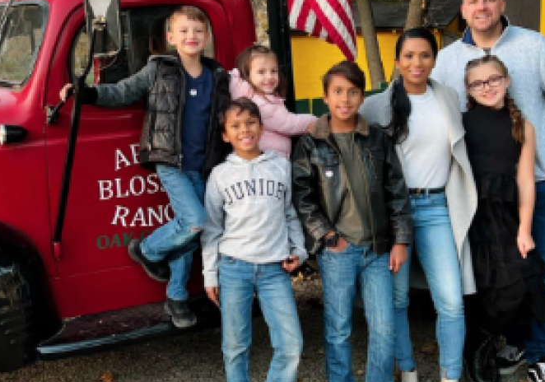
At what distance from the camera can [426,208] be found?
3.88 metres

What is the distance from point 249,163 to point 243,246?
14.3 inches

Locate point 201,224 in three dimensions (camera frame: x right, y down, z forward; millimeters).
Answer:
(-319, 148, 3712)

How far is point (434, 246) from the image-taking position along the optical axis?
3.89m

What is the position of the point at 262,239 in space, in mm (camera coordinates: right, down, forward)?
(-47, 206, 3599)

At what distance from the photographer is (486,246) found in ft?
13.2

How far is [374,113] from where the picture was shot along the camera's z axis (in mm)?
3963

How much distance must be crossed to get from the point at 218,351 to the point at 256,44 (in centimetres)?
191

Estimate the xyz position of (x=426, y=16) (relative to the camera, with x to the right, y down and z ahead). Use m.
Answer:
(2.89, -3.31, 16.12)

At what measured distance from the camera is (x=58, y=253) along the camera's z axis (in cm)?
381

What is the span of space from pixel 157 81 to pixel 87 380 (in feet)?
5.94

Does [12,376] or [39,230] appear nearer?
[39,230]

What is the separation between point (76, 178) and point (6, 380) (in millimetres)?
1416

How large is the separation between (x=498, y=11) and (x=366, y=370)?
184 cm

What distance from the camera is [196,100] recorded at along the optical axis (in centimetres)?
377

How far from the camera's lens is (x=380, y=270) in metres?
3.77

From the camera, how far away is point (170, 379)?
14.9 feet

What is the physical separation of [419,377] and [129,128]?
82.6 inches

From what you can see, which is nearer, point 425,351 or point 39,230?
point 39,230

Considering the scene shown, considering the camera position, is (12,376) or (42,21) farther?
(12,376)

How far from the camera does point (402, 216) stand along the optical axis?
12.3 feet
